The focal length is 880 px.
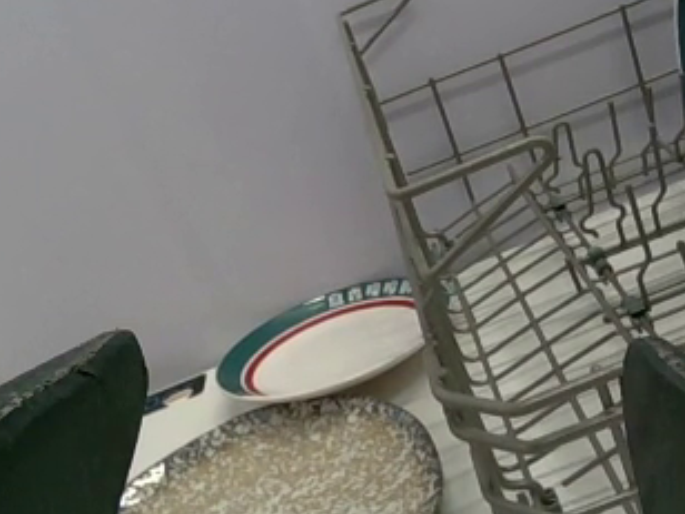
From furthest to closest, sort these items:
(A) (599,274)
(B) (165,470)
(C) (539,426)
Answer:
(B) (165,470) → (A) (599,274) → (C) (539,426)

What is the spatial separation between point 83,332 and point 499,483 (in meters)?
0.516

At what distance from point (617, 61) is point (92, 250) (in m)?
0.476

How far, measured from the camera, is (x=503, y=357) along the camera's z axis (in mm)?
610

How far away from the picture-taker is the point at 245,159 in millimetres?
741

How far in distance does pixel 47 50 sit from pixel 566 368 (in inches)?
18.07

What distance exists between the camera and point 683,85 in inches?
24.97

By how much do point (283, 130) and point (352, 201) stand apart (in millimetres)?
87

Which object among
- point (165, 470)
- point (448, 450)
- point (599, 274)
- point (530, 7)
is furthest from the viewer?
point (530, 7)

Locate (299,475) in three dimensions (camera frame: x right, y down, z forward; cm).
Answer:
(-2.9, 14.8, 59.7)

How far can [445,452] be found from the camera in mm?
556

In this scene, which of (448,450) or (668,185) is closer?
(448,450)

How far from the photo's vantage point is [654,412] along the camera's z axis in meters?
0.125

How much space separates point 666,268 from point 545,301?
0.299 ft

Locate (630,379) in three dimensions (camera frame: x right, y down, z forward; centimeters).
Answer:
(4.8, 2.0, 14.1)

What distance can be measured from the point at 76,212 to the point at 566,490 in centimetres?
47.0

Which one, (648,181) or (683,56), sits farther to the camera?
(648,181)

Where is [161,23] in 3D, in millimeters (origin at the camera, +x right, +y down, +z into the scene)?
(-140, -182, 692)

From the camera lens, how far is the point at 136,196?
74.5cm

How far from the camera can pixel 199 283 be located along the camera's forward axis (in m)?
0.783

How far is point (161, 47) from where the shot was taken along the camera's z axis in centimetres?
69.9

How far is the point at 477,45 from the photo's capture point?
0.717 metres

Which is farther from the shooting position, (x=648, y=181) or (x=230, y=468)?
(x=648, y=181)
